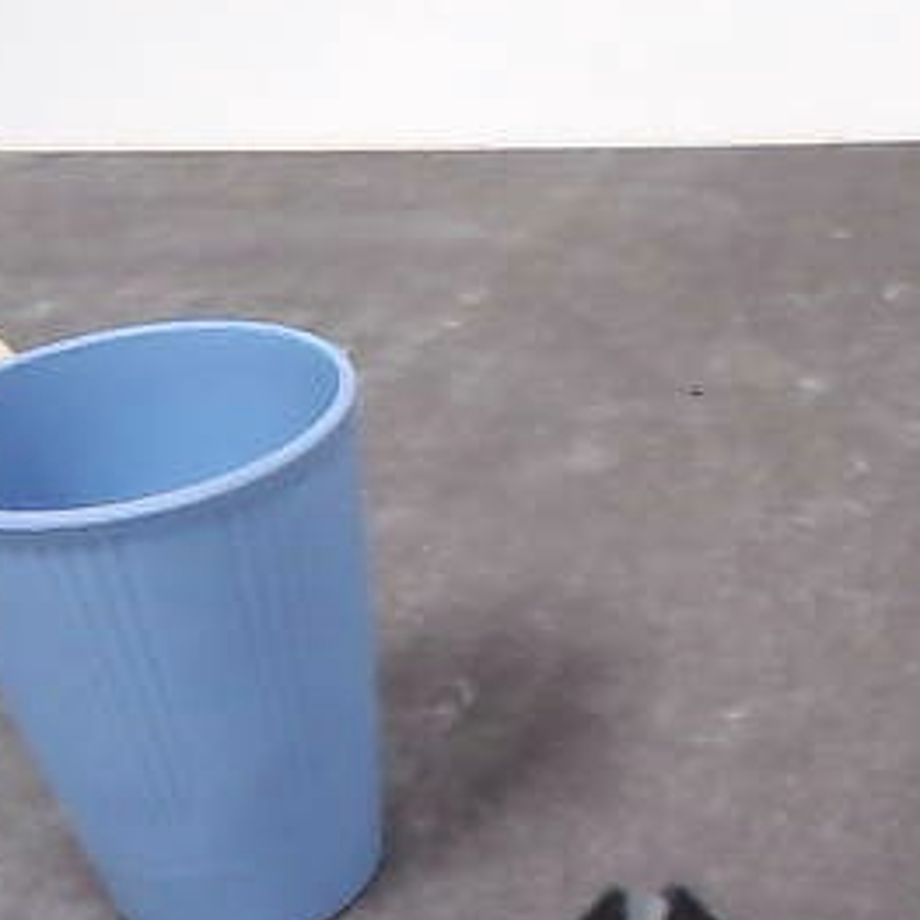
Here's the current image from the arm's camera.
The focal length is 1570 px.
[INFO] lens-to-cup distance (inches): 10
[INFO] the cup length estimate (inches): 5
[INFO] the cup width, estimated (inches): 3
